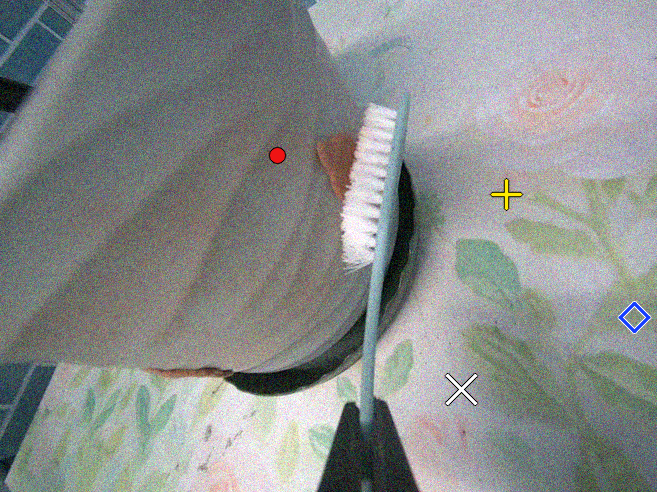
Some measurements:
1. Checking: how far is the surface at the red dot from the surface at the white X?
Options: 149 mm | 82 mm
149 mm
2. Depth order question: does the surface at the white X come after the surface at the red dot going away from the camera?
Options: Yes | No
Yes
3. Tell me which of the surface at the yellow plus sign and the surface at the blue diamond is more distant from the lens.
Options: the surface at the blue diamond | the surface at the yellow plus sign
the surface at the yellow plus sign
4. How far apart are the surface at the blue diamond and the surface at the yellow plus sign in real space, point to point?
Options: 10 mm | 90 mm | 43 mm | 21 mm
90 mm
